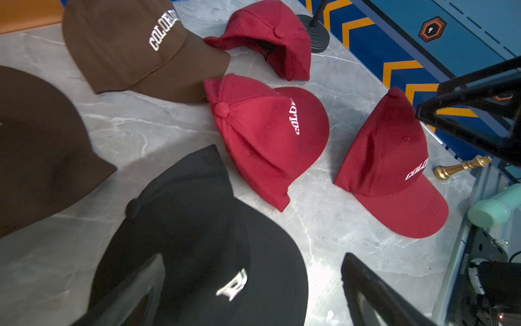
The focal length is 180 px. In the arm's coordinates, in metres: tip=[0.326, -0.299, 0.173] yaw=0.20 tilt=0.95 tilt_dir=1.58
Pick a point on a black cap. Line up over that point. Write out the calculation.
Black cap: at (236, 279)
Spot straight below the gripper: (232, 260)
Offset right in the picture ≈ 0.006 m
Offset up in the picture ≈ -0.015 m
Picture right, in the arm's axes = (cos(yaw), sin(yaw)) = (cos(0.20), sin(0.20)) = (0.980, 0.199)
Picture up, in the arm's axes = (-sin(yaw), cos(yaw)) = (-0.199, 0.980)
Move = offset right * picture right + offset up * picture up = 0.006 * (0.980, 0.199) + (-0.015) * (-0.199, 0.980) = (0.009, -0.014) m
Target = tip + move = (0.326, -0.299) + (0.009, -0.014) = (0.335, -0.313) m
Length of the move = sqrt(0.009^2 + (-0.014)^2) = 0.017 m
Lined up before the move (within 0.02 m)? 0.017 < 0.02, so yes
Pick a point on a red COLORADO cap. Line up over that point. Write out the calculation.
Red COLORADO cap: at (380, 174)
Spot straight below the gripper: (232, 260)
Offset right in the picture ≈ 0.230 m
Offset up in the picture ≈ 0.109 m
Picture right, in the arm's axes = (cos(yaw), sin(yaw)) = (cos(0.20), sin(0.20)) = (0.980, 0.199)
Picture up, in the arm's axes = (-sin(yaw), cos(yaw)) = (-0.199, 0.980)
Move = offset right * picture right + offset up * picture up = 0.230 * (0.980, 0.199) + 0.109 * (-0.199, 0.980) = (0.204, 0.153) m
Target = tip + move = (0.326, -0.299) + (0.204, 0.153) = (0.530, -0.146) m
Length of the move = sqrt(0.204^2 + 0.153^2) = 0.255 m
Lined up before the move (within 0.02 m)? 0.255 >= 0.02, so no
